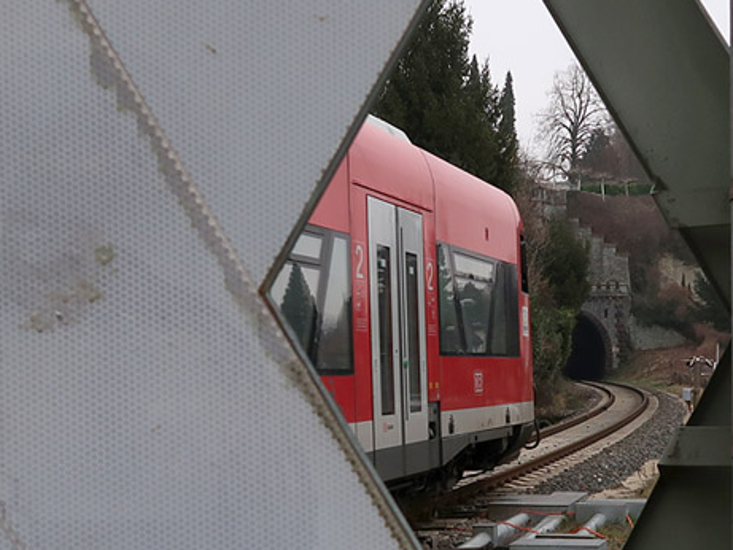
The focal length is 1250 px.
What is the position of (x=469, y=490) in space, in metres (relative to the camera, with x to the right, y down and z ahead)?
(1.23, 2.56, 14.86)

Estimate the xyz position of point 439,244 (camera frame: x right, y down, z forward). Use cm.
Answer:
(74, -31, 1282)

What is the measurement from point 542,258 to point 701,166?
4293cm

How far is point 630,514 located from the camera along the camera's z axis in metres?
10.7

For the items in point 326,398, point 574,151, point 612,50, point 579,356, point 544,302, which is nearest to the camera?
point 326,398

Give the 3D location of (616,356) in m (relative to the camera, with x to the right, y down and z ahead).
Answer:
(12.63, 4.17, 63.68)

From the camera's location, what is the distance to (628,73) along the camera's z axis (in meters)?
1.74

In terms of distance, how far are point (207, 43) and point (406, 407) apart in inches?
419

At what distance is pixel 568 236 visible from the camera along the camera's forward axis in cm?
4748

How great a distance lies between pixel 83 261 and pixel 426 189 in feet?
37.2

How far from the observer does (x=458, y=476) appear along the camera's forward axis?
14.6m

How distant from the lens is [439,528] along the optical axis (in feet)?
38.3

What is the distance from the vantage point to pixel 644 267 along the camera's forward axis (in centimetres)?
7299

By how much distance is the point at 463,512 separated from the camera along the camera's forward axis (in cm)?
1330

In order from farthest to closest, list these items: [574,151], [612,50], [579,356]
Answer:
[574,151] → [579,356] → [612,50]

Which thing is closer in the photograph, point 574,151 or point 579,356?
point 579,356

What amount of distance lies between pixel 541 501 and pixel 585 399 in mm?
30405

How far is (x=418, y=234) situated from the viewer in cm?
1219

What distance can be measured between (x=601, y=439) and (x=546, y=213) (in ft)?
91.0

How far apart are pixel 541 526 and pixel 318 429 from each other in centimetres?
1039

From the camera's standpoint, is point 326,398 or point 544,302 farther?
point 544,302

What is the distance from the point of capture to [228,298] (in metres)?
1.23
